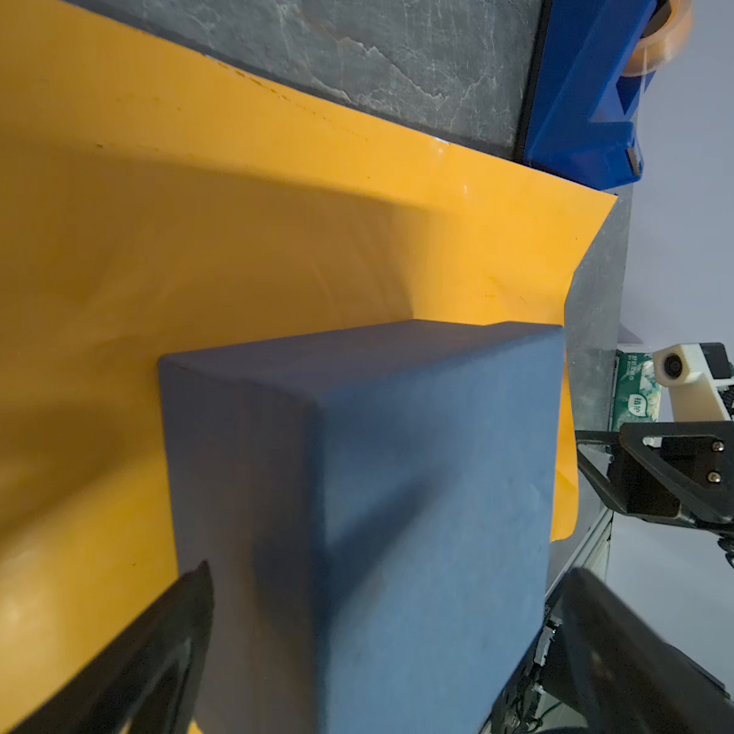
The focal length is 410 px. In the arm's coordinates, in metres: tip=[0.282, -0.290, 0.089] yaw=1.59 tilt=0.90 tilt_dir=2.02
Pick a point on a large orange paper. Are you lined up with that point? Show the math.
Large orange paper: at (62, 202)
Spot straight below the gripper: (374, 600)
Gap right in the picture ≈ -0.035 m
Gap up in the picture ≈ 0.086 m
Picture right, in the arm's axes = (cos(yaw), sin(yaw)) = (cos(1.59), sin(1.59)) = (-0.019, 1.000)
Picture up, in the arm's axes = (-sin(yaw), cos(yaw)) = (-1.000, -0.019)
Move = gap right × picture right + gap up × picture up = -0.035 × (-0.019, 1.000) + 0.086 × (-1.000, -0.019) = (-0.085, -0.037) m
Goal = tip + move = (0.282, -0.290) + (-0.085, -0.037) = (0.197, -0.327) m
Length of the move = √((-0.085)² + (-0.037)²) = 0.093 m
Lined up (within 0.02 m)? 0.093 ≥ 0.02, so no
